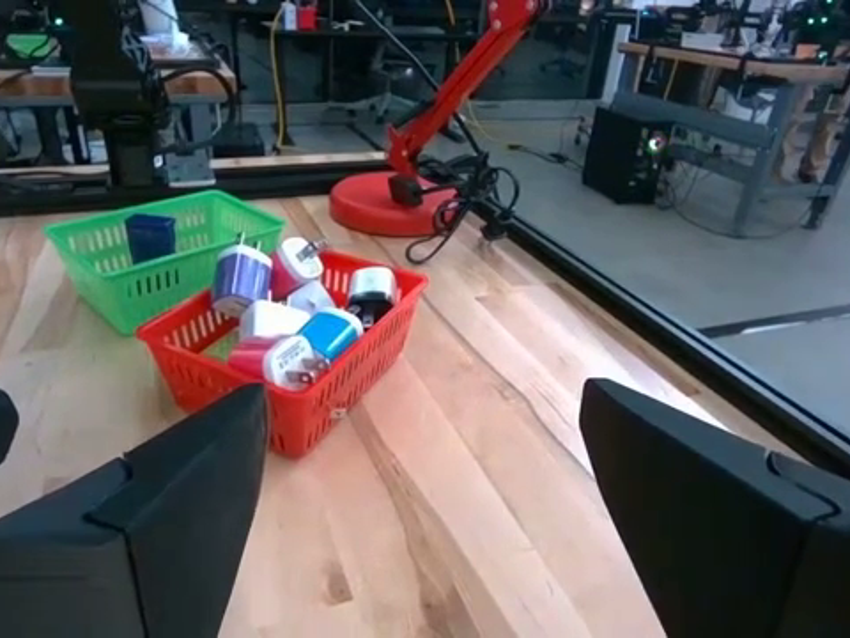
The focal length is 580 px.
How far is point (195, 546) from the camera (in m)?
0.07
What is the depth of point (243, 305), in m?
0.34
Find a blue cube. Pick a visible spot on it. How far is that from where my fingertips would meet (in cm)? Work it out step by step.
Where the fingertips would meet: at (443, 416), depth ≈ 10.9 cm
Blue cube: at (149, 234), depth ≈ 43.5 cm
Ahead = object depth - fingertip depth = 43.5 - 10.9 = 32.6 cm
Right of the fingertips ≈ -19.0 cm
Down from the fingertips ≈ -8.1 cm
Distance = sqrt(ahead^2 + right^2 + down^2) = sqrt(32.6^2 + (-19.0)^2 + (-8.1)^2) = 38.6 cm
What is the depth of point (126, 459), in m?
0.07
